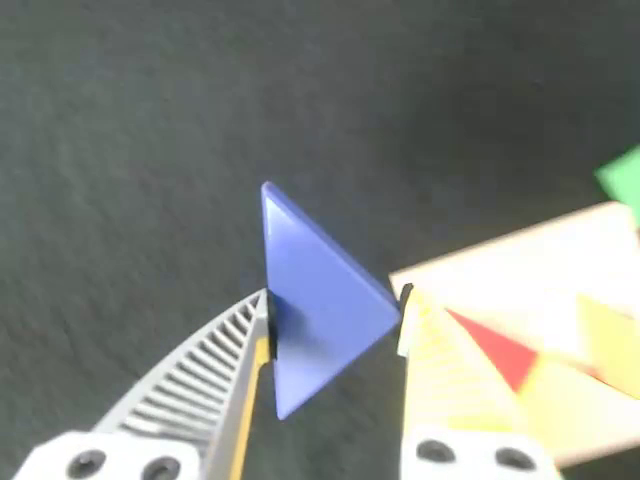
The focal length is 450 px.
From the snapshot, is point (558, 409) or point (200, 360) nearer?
point (200, 360)

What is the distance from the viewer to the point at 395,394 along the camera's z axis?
248 millimetres

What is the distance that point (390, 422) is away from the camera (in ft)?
0.815

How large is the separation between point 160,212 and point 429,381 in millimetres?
194

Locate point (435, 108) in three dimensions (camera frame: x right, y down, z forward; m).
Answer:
(0.066, -0.066, 0.239)

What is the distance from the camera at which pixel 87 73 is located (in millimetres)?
251

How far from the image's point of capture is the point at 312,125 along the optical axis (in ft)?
0.801

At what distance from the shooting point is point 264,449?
0.253 metres

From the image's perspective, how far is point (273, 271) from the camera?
0.119 meters

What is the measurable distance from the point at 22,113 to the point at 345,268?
9.21 inches

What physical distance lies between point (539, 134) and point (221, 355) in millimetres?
210

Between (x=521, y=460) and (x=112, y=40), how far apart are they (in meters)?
0.267

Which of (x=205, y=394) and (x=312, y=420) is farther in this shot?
(x=312, y=420)

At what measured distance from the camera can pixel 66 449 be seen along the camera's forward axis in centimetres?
7.1

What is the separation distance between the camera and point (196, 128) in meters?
0.249

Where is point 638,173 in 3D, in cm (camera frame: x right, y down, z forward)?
(16.3, -3.0, 22.6)

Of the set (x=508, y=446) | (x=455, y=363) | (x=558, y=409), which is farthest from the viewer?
(x=558, y=409)
